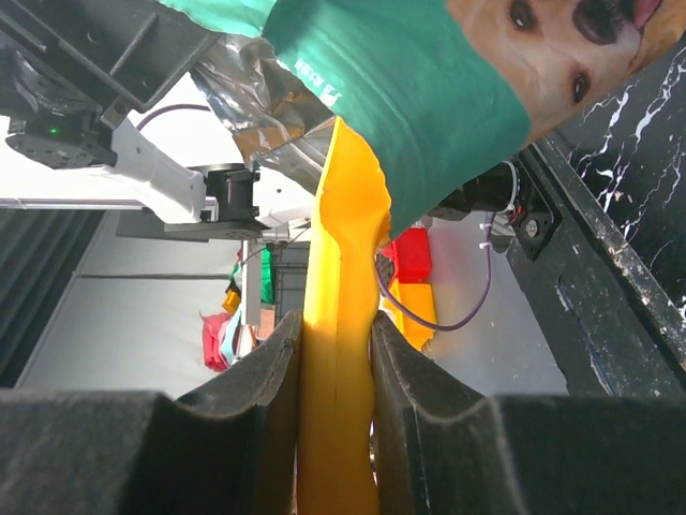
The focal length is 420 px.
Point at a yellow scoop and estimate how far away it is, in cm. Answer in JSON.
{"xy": [351, 217], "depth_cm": 13.7}
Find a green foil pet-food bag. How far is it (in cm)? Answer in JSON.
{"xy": [448, 85], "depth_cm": 14.6}
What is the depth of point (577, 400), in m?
0.03
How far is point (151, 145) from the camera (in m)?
0.43
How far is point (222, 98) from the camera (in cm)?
20.7
